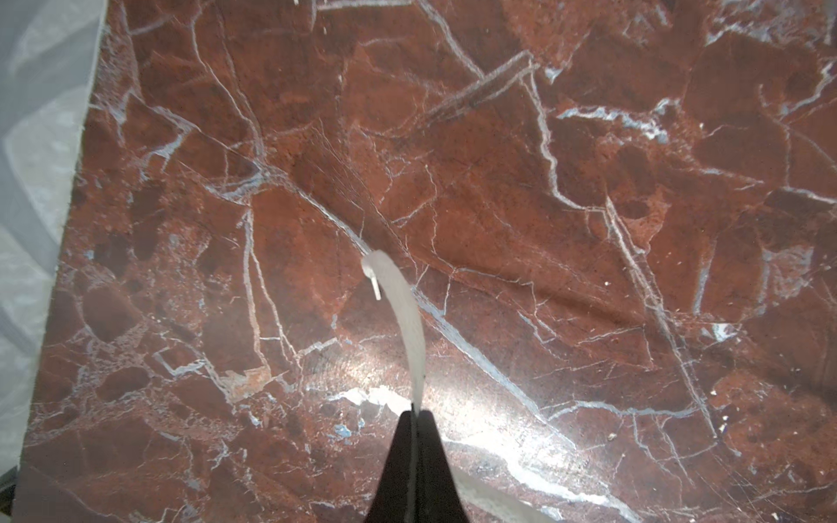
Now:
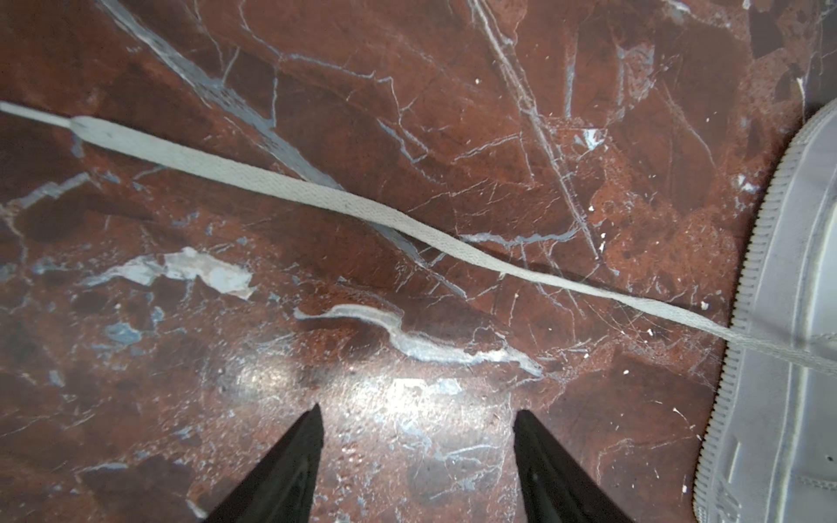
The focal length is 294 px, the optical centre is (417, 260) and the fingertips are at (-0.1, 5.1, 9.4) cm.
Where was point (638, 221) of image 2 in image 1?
[771, 410]
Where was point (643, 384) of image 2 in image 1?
out of view
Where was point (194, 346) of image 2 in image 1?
[378, 446]
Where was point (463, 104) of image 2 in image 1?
[591, 301]
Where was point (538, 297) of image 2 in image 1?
[645, 460]
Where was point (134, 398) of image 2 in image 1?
[343, 469]
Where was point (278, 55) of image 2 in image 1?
[452, 269]
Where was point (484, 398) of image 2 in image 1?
out of view
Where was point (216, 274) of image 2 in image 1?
[396, 404]
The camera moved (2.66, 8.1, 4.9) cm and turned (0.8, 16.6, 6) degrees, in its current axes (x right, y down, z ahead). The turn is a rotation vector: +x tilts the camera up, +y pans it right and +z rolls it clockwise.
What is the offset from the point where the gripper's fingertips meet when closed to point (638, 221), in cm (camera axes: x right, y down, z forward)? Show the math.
Same point in image 1: (771, 410)
Lens distortion: small, but non-square pixels can throw off triangulation
Depth by eye ~ 16.0 cm
Right of the camera = (x - centre x) * depth / focal length = (638 - 417) * 16.0 / 294 = 12.0 cm
Down from the camera = (y - centre y) * depth / focal length = (221 - 260) * 16.0 / 294 = -2.1 cm
From the fingertips = (right, down, depth) - fingertips = (12.0, -2.1, 16.0) - (-0.1, 5.1, 9.4) = (12.1, -7.2, 6.6) cm
Between the fingers? no
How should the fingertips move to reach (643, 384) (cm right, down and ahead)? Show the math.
Same point in image 1: out of view, so can't triangulate
Depth by eye ~ 17.4 cm
Right of the camera ~ 13.5 cm
Down from the camera ~ 6.9 cm
From the fingertips = (right, down, depth) - fingertips = (13.5, 6.9, 17.4) - (-0.1, 5.1, 9.4) = (13.6, 1.8, 8.0) cm
Between the fingers? no
